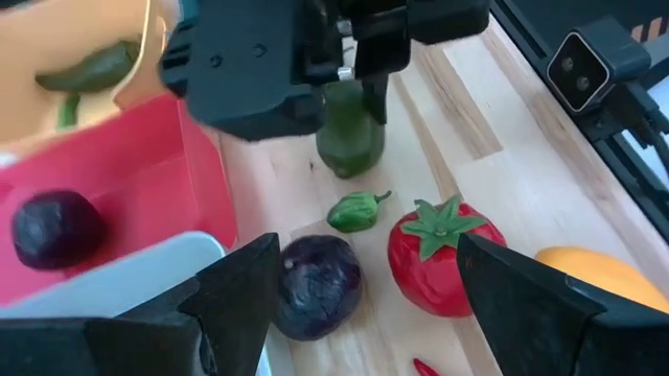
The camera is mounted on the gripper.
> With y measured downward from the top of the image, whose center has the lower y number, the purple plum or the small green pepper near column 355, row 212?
the small green pepper
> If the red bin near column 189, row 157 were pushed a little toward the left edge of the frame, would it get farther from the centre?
yes
